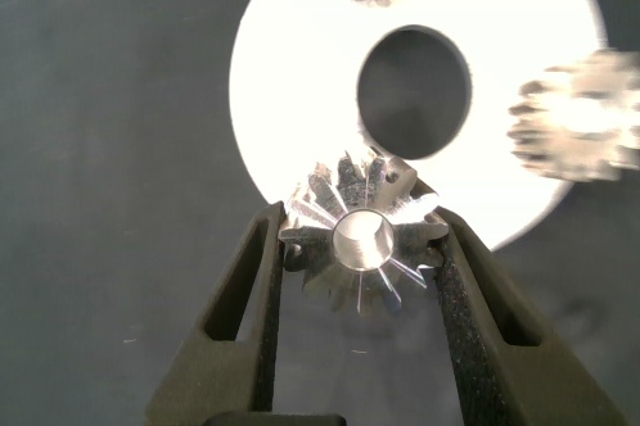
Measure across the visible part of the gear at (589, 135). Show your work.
True span ≈ 4.4 cm
Opposite edges: (589, 57), (589, 180)
Span in pixels = 180 - 57 = 123 px
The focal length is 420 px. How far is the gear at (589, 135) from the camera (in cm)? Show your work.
Depth = focal length · true span / span in pixels = 420 · 4.4 / 123 = 15.0 cm
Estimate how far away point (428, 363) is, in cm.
19.2
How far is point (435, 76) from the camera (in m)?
0.17
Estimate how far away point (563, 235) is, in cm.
18.1
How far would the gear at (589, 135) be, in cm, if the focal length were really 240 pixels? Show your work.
Depth = focal length · true span / span in pixels = 240 · 4.4 / 123 = 8.6 cm
